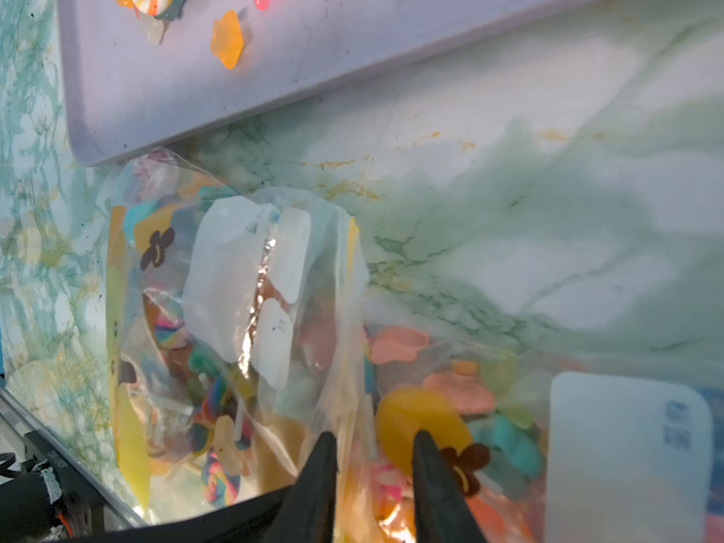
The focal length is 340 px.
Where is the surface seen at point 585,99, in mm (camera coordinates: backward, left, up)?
(-91, -62, 45)

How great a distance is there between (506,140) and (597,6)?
0.04 m

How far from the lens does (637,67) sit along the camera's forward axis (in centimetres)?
8.4

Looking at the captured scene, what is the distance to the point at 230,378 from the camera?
0.437 feet

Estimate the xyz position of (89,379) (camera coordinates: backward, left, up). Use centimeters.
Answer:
(-30.8, 24.7, -9.1)

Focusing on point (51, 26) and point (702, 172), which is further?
point (51, 26)

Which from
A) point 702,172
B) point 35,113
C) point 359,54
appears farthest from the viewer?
point 35,113

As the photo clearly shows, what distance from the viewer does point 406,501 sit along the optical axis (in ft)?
0.34

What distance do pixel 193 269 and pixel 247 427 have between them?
62 mm

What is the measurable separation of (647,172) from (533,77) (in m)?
0.04

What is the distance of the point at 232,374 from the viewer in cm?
13.2

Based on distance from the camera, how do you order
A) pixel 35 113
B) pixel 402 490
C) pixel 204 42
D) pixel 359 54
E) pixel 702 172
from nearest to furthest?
1. pixel 702 172
2. pixel 402 490
3. pixel 359 54
4. pixel 204 42
5. pixel 35 113

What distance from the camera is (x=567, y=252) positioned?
0.317 feet

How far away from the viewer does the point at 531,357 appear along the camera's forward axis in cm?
10.4

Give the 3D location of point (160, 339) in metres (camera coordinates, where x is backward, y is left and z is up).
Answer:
(-0.150, 0.089, -0.028)

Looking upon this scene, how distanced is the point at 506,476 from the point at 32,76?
19.32 inches

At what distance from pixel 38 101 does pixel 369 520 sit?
44.6 centimetres

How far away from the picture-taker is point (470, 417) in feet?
0.30

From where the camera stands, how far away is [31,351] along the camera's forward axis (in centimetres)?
40.3

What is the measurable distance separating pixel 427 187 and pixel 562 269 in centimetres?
4.9

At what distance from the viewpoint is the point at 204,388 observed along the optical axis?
0.14 metres

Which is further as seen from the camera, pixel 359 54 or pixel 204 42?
pixel 204 42

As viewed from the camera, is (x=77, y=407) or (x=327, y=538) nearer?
(x=327, y=538)
